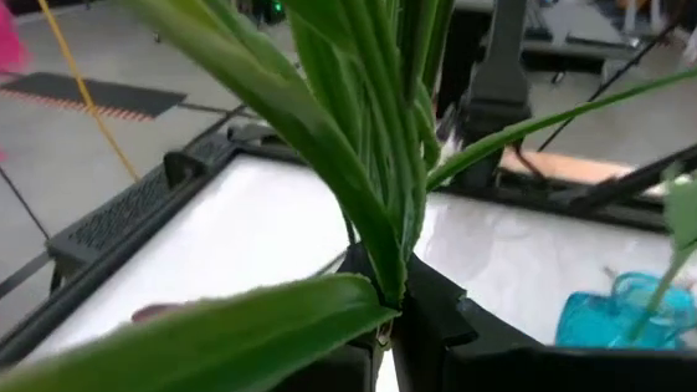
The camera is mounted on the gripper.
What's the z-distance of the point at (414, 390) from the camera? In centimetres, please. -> Approximately 7.5 cm.
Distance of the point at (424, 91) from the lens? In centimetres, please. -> Approximately 8.6 cm.
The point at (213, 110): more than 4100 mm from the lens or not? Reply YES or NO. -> NO.
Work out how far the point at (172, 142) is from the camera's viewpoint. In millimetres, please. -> Close to 2442 mm.
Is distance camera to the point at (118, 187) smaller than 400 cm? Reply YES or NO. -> YES.
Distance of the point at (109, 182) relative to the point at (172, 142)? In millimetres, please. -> I'd say 476 mm.
